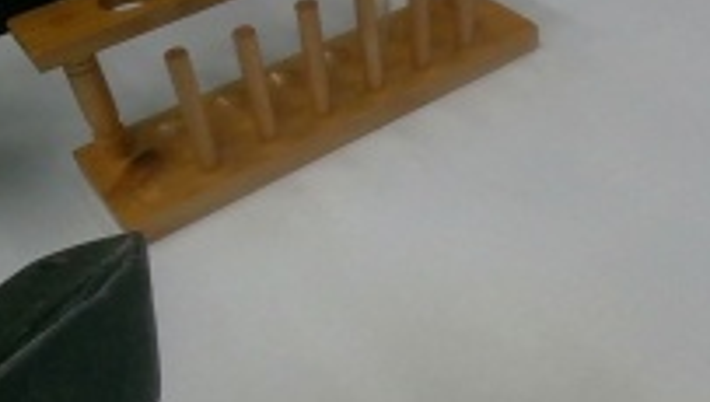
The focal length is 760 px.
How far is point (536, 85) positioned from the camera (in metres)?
0.397

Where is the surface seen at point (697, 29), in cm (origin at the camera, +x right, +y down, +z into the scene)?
(19.7, -9.9, 41.8)

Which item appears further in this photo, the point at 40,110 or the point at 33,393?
the point at 40,110

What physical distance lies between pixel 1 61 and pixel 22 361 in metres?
0.456

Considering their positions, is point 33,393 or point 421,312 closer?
point 33,393

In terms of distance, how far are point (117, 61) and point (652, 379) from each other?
348 mm

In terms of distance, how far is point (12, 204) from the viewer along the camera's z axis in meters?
0.375

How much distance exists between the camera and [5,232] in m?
0.361

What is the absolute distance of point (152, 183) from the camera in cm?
35.2

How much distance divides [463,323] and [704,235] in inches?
4.37

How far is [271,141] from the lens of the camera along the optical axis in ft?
1.194

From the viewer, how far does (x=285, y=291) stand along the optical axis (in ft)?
1.025

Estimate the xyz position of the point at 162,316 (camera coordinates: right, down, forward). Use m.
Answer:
(-0.075, 0.046, 0.312)

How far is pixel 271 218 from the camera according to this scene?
34.6 cm

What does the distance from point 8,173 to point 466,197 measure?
8.86 inches

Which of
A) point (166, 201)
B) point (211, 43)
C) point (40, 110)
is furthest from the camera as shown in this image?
point (211, 43)

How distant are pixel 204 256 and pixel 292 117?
3.30 inches

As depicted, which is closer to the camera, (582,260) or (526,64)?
(582,260)

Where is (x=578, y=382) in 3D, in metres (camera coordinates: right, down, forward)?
(0.080, 0.065, 0.262)

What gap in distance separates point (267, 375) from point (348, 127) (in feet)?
0.447

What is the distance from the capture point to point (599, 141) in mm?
358

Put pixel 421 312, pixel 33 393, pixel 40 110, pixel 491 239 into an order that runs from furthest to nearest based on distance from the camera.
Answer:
pixel 40 110 → pixel 491 239 → pixel 421 312 → pixel 33 393

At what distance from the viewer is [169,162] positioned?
0.361 metres
